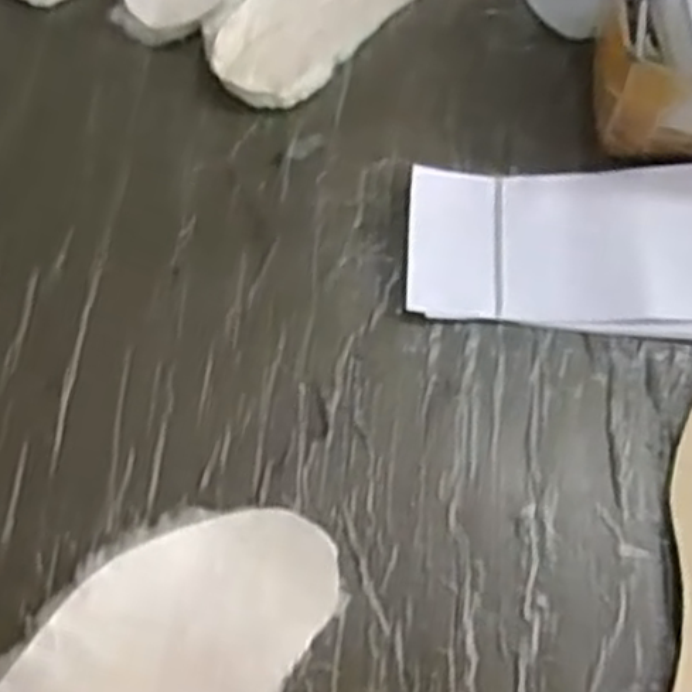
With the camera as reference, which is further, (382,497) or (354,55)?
(354,55)

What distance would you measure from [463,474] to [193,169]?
24.3 cm

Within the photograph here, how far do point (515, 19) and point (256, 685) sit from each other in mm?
428

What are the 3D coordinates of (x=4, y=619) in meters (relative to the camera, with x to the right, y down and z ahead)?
(-0.172, 0.138, 0.513)

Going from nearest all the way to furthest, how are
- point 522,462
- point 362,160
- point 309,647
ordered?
point 309,647 → point 522,462 → point 362,160

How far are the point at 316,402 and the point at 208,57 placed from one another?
0.229 metres

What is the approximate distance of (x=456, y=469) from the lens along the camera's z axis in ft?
1.788

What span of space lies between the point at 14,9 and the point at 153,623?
41.6cm

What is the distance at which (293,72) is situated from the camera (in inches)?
24.55

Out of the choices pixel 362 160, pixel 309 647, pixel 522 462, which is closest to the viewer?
pixel 309 647

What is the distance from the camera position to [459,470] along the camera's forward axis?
0.545 meters

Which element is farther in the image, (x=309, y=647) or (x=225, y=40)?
(x=225, y=40)

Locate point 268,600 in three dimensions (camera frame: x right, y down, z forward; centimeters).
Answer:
(-3.8, 12.2, 49.7)

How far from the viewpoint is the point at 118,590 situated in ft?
1.621

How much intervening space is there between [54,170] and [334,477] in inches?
10.21

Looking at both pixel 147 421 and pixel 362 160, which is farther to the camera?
pixel 362 160

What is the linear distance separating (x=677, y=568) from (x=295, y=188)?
0.966ft

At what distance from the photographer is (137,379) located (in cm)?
56.7

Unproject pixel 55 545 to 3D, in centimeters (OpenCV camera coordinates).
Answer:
(-15.1, 10.4, 52.8)

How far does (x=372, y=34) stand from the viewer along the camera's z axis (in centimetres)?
64.3

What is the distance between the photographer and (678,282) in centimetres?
57.7

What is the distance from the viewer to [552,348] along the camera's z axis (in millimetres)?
570

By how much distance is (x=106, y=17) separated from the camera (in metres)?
0.655
